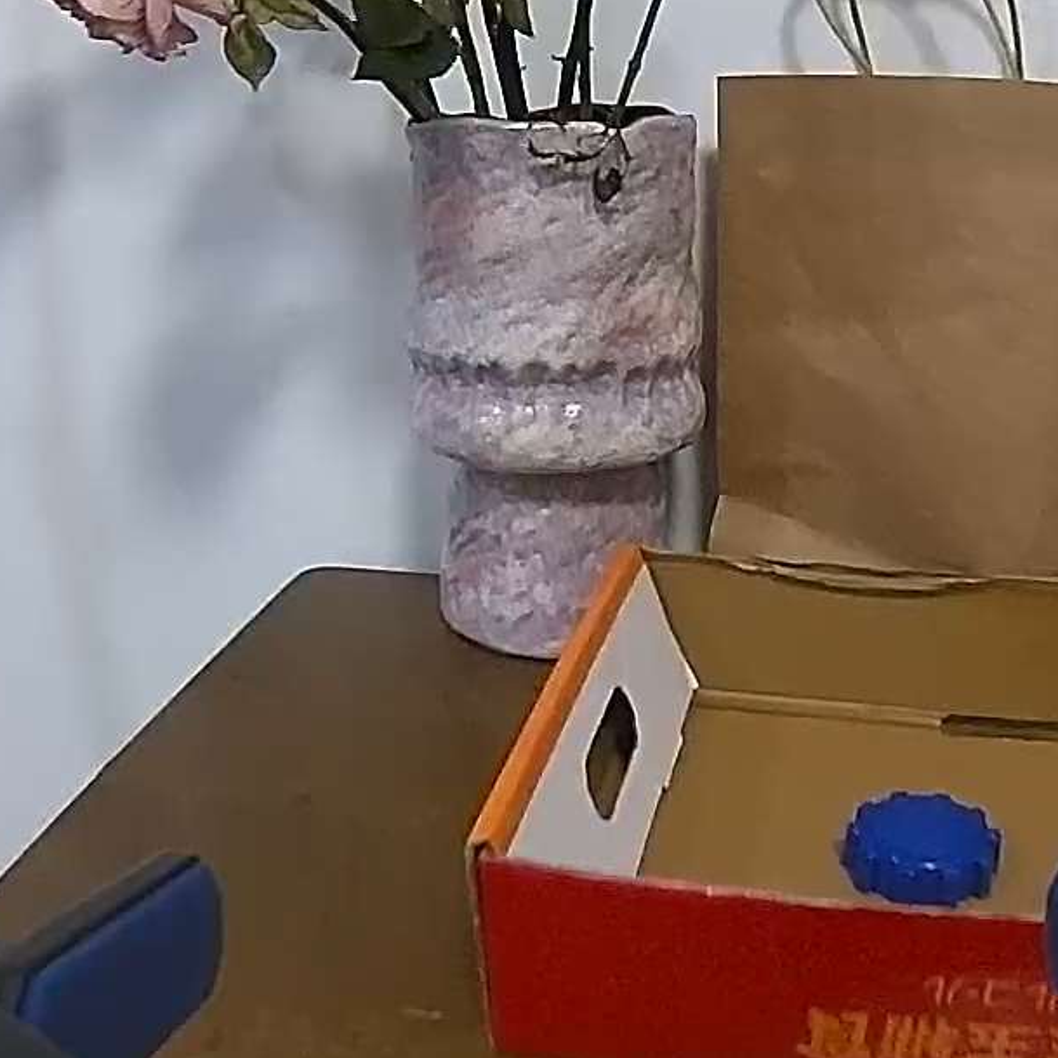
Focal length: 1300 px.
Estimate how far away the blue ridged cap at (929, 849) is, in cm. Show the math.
True span ~ 5.6 cm
Edges: (839, 849), (1001, 849)
Span in pixels = 1001 - 839 = 162 px
Distance from the camera = focal length * true span / span in pixels = 1300 * 5.6 / 162 = 44.9 cm
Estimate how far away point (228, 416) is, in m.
0.710
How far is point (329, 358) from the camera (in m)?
0.687
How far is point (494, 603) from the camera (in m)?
0.592
